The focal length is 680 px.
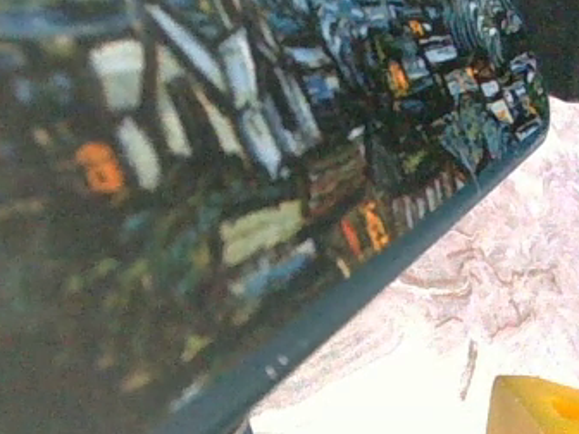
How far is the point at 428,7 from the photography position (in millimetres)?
76

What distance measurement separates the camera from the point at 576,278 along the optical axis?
1.056 feet

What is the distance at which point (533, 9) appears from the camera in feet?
0.36

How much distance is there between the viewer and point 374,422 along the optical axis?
0.17 metres

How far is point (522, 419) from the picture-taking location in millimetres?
77

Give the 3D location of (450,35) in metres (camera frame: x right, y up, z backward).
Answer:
(0.019, 0.022, -0.079)

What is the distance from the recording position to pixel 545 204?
0.32 metres

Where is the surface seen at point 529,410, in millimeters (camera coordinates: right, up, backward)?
(27, -21, -76)

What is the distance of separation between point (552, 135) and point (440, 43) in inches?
12.47

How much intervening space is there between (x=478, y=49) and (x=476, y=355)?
156mm

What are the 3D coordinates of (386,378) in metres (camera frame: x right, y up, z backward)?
(0.025, -0.041, -0.179)

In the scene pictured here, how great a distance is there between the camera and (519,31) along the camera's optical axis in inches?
3.82

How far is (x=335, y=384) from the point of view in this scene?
16.2 centimetres

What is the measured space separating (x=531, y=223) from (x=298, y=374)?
181 mm

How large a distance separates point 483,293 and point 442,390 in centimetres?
5.3

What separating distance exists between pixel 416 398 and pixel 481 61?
0.12 meters

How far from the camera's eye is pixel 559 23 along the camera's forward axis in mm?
109
